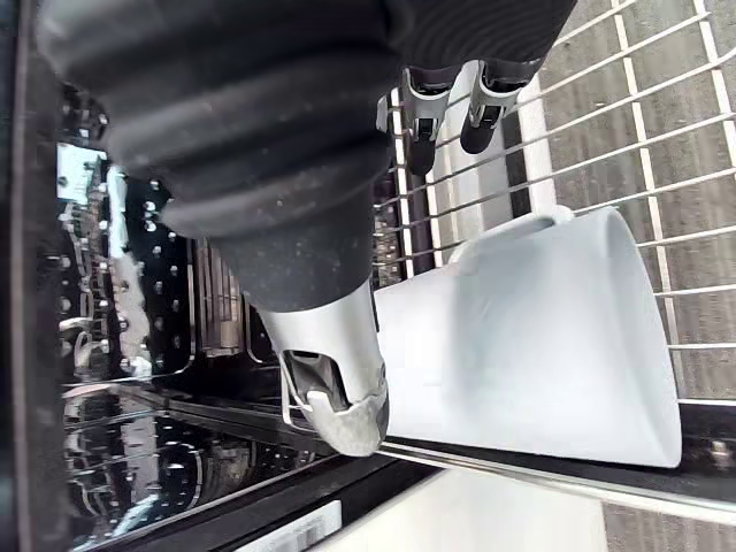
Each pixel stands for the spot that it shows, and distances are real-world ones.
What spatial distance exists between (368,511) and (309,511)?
5.1cm

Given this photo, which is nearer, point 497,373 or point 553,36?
point 553,36

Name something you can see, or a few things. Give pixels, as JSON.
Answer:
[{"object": "white cup", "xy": [542, 335]}]

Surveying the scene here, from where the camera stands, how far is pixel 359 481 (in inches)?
10.02

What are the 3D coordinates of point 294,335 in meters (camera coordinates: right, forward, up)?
(-0.013, 0.071, -0.010)

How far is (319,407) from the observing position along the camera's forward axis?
8.0 centimetres

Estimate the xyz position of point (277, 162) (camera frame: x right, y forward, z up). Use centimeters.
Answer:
(-1.2, 5.2, 1.9)

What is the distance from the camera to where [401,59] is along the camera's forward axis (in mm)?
66

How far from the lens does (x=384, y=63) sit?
5.6cm

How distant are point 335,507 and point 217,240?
238 mm

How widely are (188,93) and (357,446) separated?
0.269 ft

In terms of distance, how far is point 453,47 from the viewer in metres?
0.07

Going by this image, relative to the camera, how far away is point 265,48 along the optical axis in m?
0.04

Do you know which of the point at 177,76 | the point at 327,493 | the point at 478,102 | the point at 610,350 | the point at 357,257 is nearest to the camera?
the point at 177,76

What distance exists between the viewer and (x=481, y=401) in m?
0.13

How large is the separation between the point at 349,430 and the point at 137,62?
0.261 ft

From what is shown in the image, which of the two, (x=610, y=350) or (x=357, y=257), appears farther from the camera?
(x=610, y=350)

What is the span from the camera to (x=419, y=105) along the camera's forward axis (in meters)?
0.15
